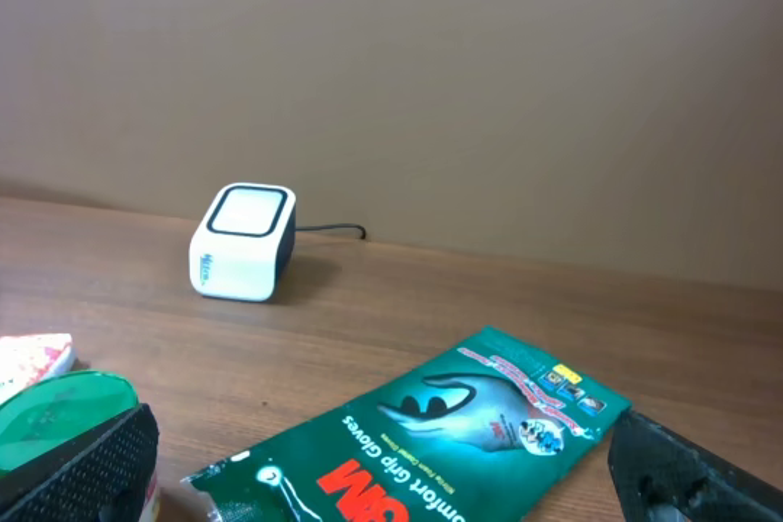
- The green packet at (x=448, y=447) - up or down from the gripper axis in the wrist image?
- To point straight at the green packet, the robot's hand shifts in its camera picture down.
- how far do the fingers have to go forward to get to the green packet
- The remaining forward travel before the fingers are even with the green packet is 16 cm.
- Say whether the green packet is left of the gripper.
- no
